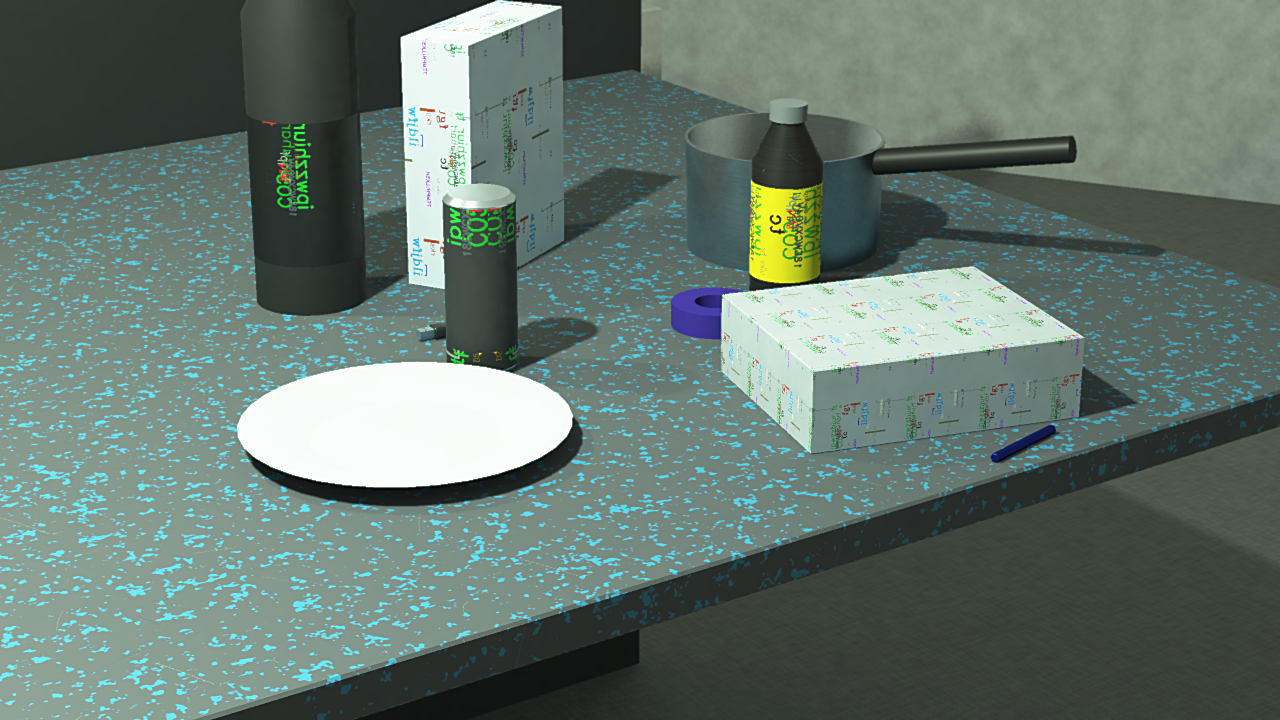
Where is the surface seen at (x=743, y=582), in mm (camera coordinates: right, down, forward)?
(64, 137, 1439)

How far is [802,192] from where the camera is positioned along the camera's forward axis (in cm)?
185.0

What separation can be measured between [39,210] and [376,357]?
0.510 m

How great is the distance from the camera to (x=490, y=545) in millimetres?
1443

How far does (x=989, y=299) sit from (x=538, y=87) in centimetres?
45.3

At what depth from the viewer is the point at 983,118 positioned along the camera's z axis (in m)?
4.955

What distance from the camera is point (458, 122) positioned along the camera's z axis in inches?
72.68

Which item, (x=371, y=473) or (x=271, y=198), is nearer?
(x=371, y=473)

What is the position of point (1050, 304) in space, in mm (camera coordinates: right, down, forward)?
(328, -44, 1873)

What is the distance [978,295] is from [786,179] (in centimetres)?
21.3

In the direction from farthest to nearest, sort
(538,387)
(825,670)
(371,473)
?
(825,670)
(538,387)
(371,473)

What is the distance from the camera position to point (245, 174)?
2.221 metres

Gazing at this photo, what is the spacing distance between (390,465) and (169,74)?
2.892ft

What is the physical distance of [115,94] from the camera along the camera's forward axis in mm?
2276

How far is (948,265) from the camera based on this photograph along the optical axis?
1.966 metres

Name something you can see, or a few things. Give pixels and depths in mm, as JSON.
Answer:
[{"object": "plate", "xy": [404, 424], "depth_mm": 1618}, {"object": "box", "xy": [899, 358], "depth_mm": 1581}]

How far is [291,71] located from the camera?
1.774 meters
